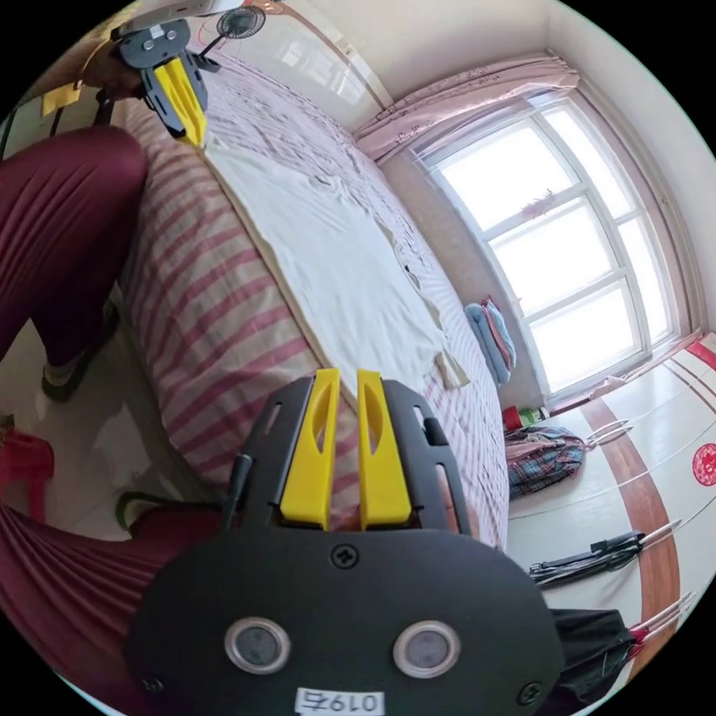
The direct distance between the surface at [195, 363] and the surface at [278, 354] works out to 10.3 cm.
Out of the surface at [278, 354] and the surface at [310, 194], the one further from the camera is the surface at [310, 194].
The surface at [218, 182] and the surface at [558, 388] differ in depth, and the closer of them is the surface at [218, 182].
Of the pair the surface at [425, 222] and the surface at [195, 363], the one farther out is the surface at [425, 222].
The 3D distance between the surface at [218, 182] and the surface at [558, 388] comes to 295.1 cm.
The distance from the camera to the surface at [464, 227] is 185.3 cm.
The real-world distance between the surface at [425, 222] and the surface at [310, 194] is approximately 190.1 cm.
